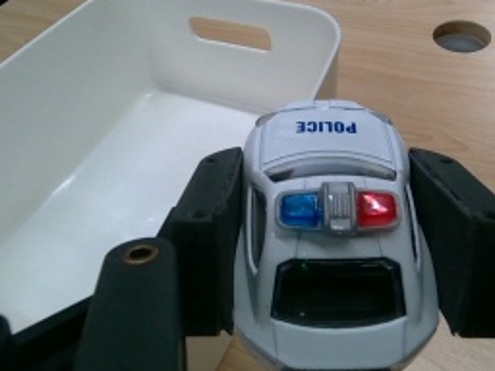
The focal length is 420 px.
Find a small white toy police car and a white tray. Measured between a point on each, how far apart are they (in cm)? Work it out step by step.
Small white toy police car: pixel (337, 298), depth ≈ 7.7 cm
White tray: pixel (37, 174), depth ≈ 29.9 cm
Gap across the image ≈ 18.9 cm
Depth gap = 29.9 − 7.7 = 22.2 cm
Distance = √(gap across the image² + depth gap²) = √(18.9² + 22.2²) = 29.2 cm
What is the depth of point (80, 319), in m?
0.066
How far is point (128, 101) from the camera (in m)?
0.356
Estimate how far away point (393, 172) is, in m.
0.089
